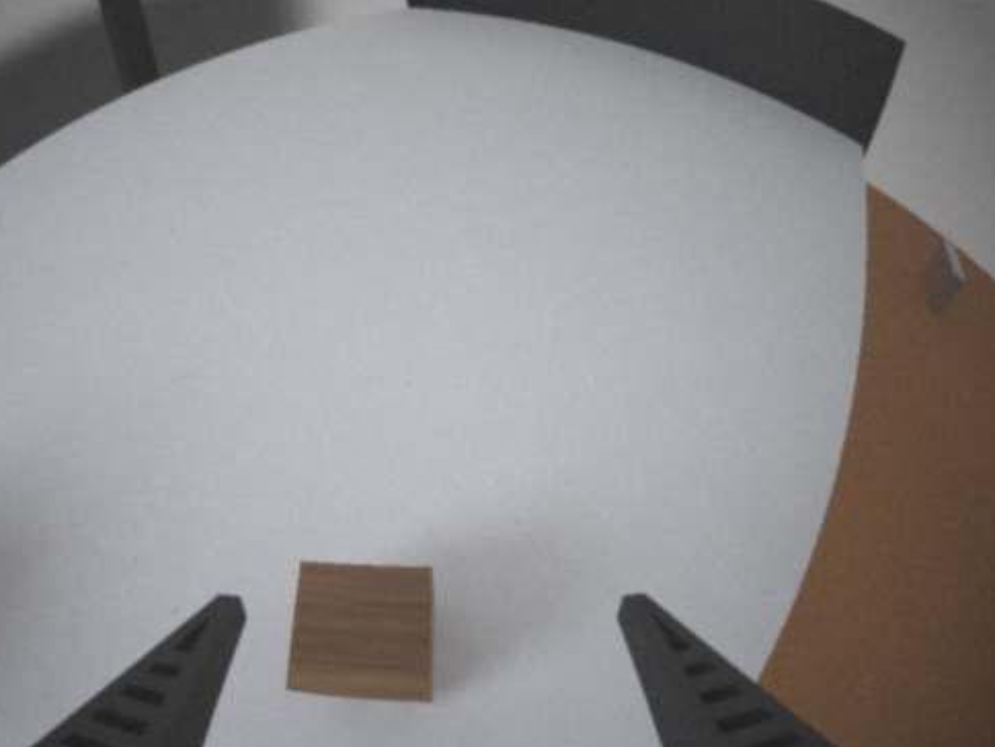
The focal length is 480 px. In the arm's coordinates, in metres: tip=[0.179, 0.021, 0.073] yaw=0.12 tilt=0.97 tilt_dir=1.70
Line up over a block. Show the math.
Block: at (364, 633)
Spot straight below the gripper: (437, 655)
Error right in the image: about -0.017 m
Error up in the image: about 0.002 m
Image right, in the arm's axes = (cos(yaw), sin(yaw)) = (cos(0.12), sin(0.12)) = (0.993, 0.120)
Image up, in the arm's axes = (-sin(yaw), cos(yaw)) = (-0.120, 0.993)
Move = error right * image right + error up * image up = -0.017 * (0.993, 0.120) + 0.002 * (-0.120, 0.993) = (-0.017, 0.000) m
New position = tip + move = (0.179, 0.021) + (-0.017, 0.000) = (0.162, 0.021) m
Distance to move = sqrt((-0.017)^2 + 0.000^2) = 0.017 m
Lined up already (within 0.02 m)? 0.017 < 0.02, so yes
